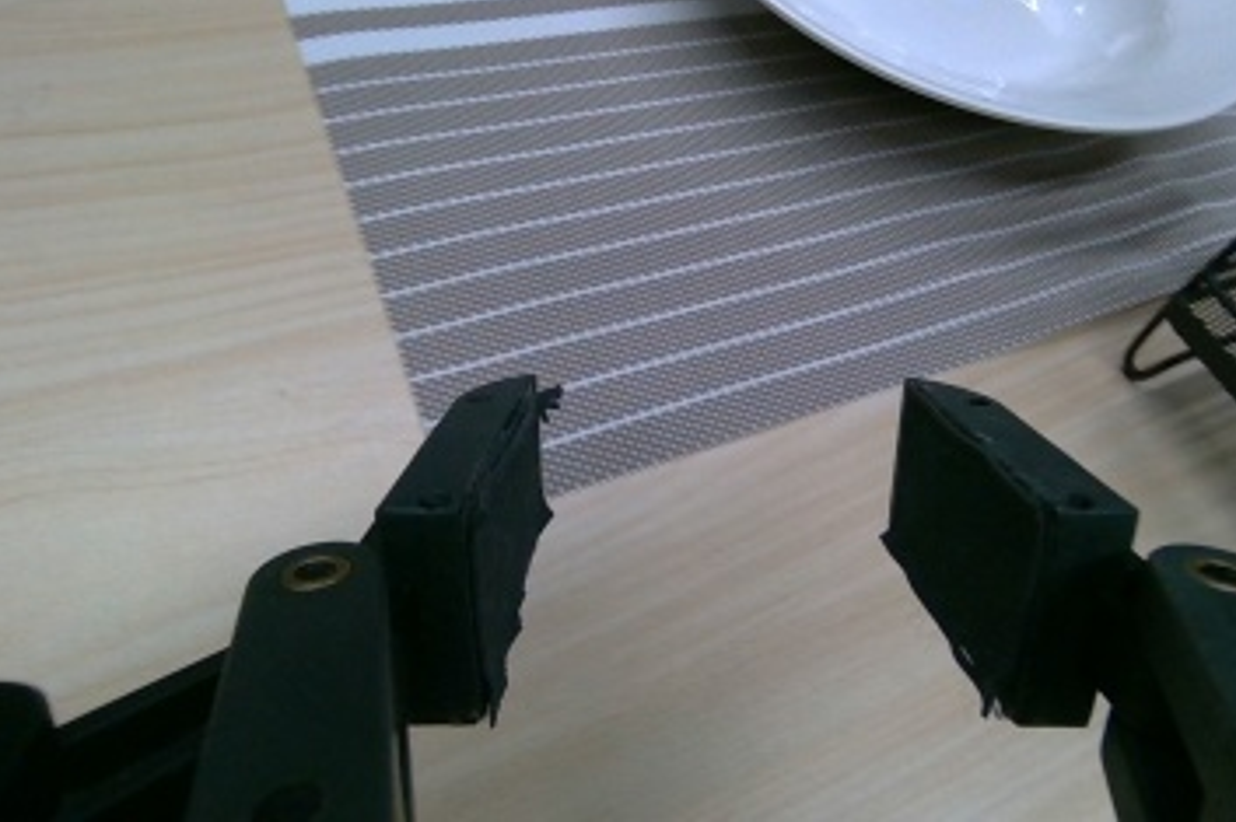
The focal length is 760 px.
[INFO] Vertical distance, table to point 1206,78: 1.3 inches
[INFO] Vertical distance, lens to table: 6.2 inches
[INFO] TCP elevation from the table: 2.3 inches
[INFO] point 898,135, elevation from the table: 0.0 inches
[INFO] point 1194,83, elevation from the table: 1.3 inches
